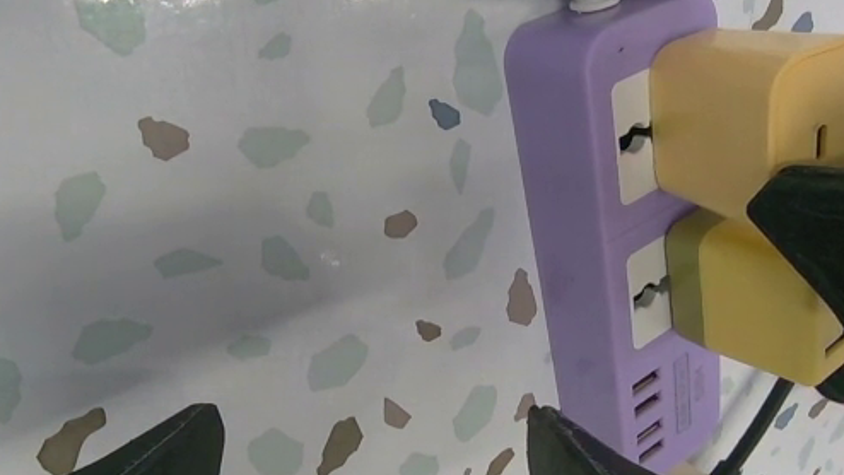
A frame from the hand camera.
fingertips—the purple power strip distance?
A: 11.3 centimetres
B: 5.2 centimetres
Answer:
A
